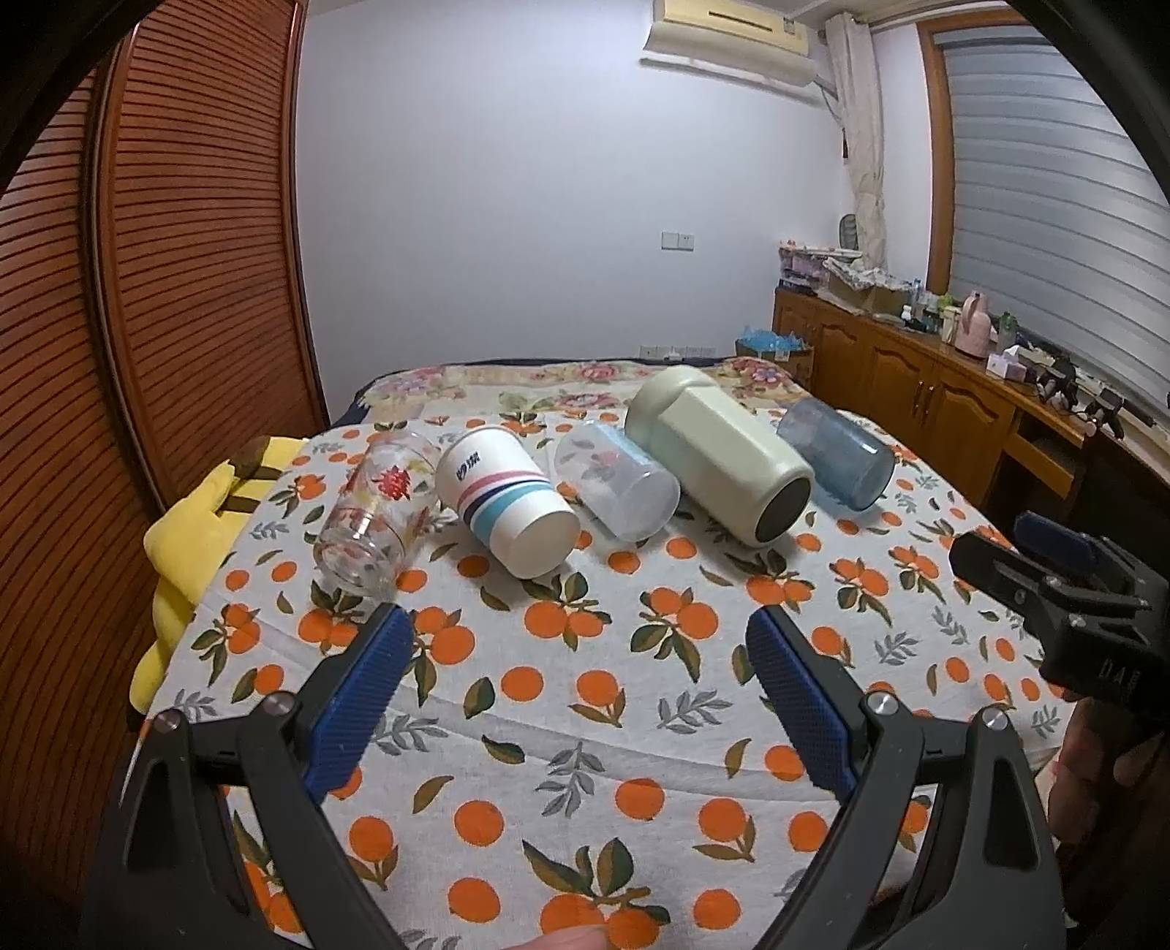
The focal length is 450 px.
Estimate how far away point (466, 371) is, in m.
1.352
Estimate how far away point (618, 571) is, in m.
0.273
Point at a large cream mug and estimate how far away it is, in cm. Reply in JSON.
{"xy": [721, 464], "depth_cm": 27.5}
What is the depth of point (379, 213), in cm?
166.8
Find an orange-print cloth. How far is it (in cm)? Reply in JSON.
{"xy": [585, 731], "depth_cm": 18.1}
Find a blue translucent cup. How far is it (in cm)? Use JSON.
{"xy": [838, 454], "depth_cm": 32.2}
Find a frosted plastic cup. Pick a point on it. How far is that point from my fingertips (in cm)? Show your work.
Where the fingertips would meet: pixel (581, 602), depth: about 13.1 cm
Frosted plastic cup: pixel (619, 481), depth: about 28.0 cm
Forward = object depth - fingertip depth = 28.0 - 13.1 = 14.9 cm
Right of the fingertips: about 2.3 cm
Down from the fingertips: about -3.7 cm
Total distance = sqrt(forward^2 + right^2 + down^2) = sqrt(14.9^2 + 2.3^2 + (-3.7)^2) = 15.5 cm
